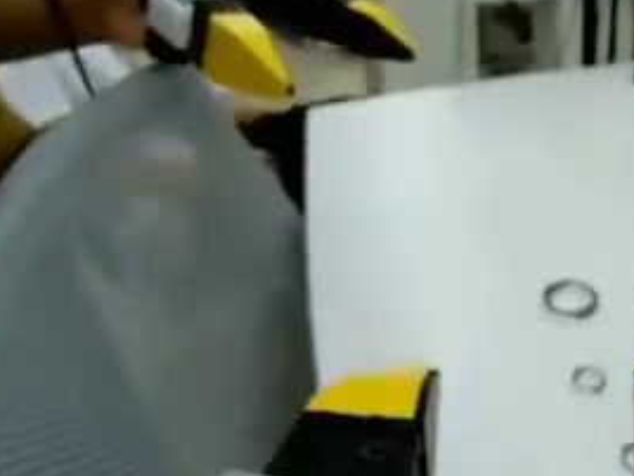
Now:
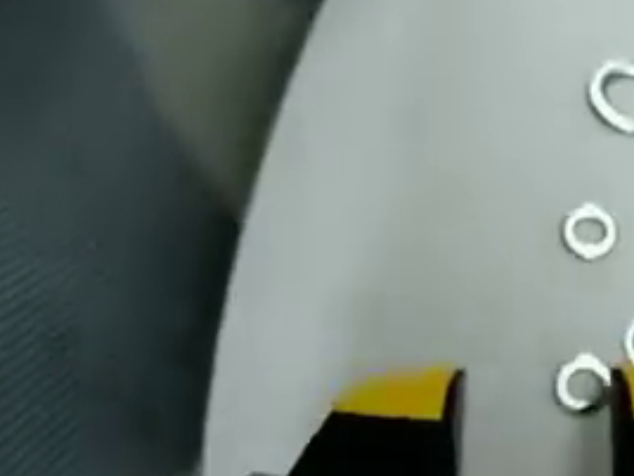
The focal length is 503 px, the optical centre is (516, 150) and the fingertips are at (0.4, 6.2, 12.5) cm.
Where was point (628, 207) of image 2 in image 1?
[599, 359]
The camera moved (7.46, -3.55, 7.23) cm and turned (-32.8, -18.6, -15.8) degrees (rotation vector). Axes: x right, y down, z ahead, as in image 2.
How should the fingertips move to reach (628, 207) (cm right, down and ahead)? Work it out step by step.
Same point in image 1: (599, 359)
Lens distortion: large, but it mostly cancels out here
Without the rotation = (599, 359) rotated by (32.8, 18.6, 15.8) degrees = (747, 104)
Shift in x = 747 - 628 = 119 px
Pixels from centre = 747 - 516 = 231 px
Depth = (focal length * move right - pixels from centre * move ahead) / shift = (503 * 7.46 - 231 * 7.23) / 119 = (3752.38 - 1670.13) / 119 = 2082.25 / 119 = 17.5 cm
Right of the camera = (x - centre x) * depth / focal length = (628 - 516) * 17.5 / 503 = 3.9 cm
Down from the camera = (y - centre y) * depth / focal length = (207 - 150) * 17.5 / 503 = 2.0 cm
Offset = (right, down, depth) - fingertips = (3.9, 2.0, 17.5) - (0.4, 6.2, 12.5) = (3.5, -4.2, 5.0) cm
Between the fingers? no
